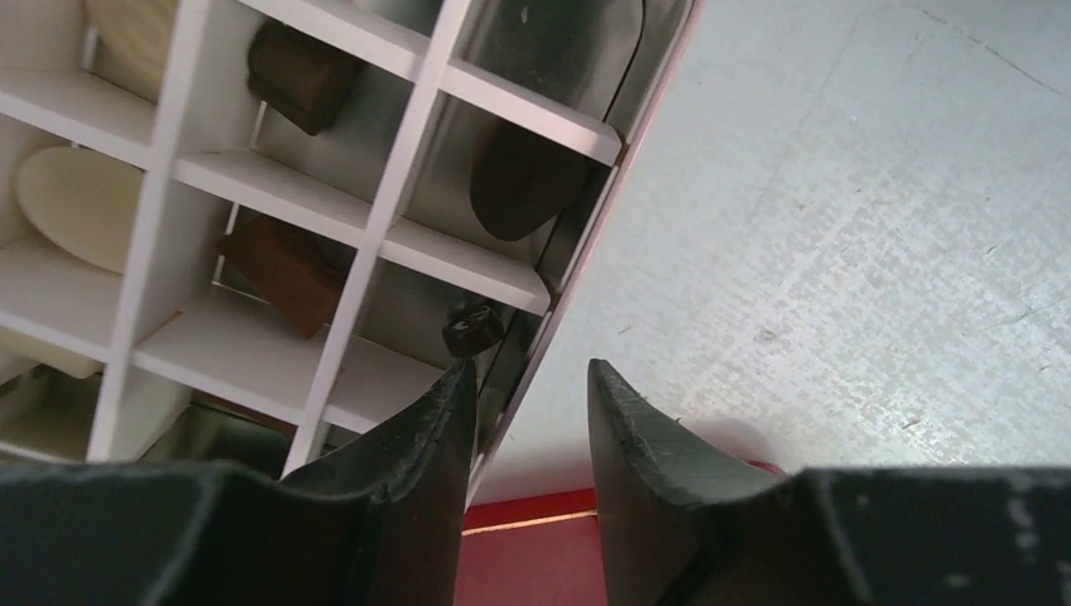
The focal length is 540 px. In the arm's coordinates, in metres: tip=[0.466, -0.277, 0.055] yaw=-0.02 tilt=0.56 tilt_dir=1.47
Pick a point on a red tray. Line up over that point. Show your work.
Red tray: at (531, 562)
Going straight down, the gripper lands at: (525, 318)
Offset right in the image ~ 0.001 m
Offset up in the image ~ -0.098 m
Image right, in the arm's axes = (cos(yaw), sin(yaw)) = (cos(-0.02), sin(-0.02)) = (1.000, -0.020)
Image up, in the arm's axes = (-sin(yaw), cos(yaw)) = (0.020, 1.000)
Move = offset right * image right + offset up * image up = 0.001 * (1.000, -0.020) + (-0.098) * (0.020, 1.000) = (-0.001, -0.098) m
New position = tip + move = (0.466, -0.277) + (-0.001, -0.098) = (0.465, -0.375) m
Distance to move = sqrt((-0.001)**2 + (-0.098)**2) = 0.098 m
Lined up already (within 0.02 m)? 0.098 >= 0.02, so no
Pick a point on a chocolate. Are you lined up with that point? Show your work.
Chocolate: at (520, 177)
Going straight down, the gripper lands at: (525, 318)
Offset right in the image ~ -0.002 m
Offset up in the image ~ 0.051 m
Image right, in the arm's axes = (cos(yaw), sin(yaw)) = (cos(-0.02), sin(-0.02)) = (1.000, -0.020)
Image up, in the arm's axes = (-sin(yaw), cos(yaw)) = (0.020, 1.000)
Move = offset right * image right + offset up * image up = -0.002 * (1.000, -0.020) + 0.051 * (0.020, 1.000) = (-0.001, 0.051) m
New position = tip + move = (0.466, -0.277) + (-0.001, 0.051) = (0.465, -0.226) m
Distance to move = sqrt((-0.001)**2 + 0.051**2) = 0.051 m
Lined up (within 0.02 m)? 0.051 >= 0.02, so no
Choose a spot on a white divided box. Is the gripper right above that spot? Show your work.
White divided box: at (400, 140)
Going straight down, the gripper lands at: (525, 318)
Offset right in the image ~ -0.029 m
Offset up in the image ~ 0.060 m
Image right, in the arm's axes = (cos(yaw), sin(yaw)) = (cos(-0.02), sin(-0.02)) = (1.000, -0.020)
Image up, in the arm's axes = (-sin(yaw), cos(yaw)) = (0.020, 1.000)
Move = offset right * image right + offset up * image up = -0.029 * (1.000, -0.020) + 0.060 * (0.020, 1.000) = (-0.028, 0.061) m
New position = tip + move = (0.466, -0.277) + (-0.028, 0.061) = (0.438, -0.216) m
Distance to move = sqrt((-0.028)**2 + 0.061**2) = 0.067 m
Lined up (within 0.02 m)? 0.067 >= 0.02, so no
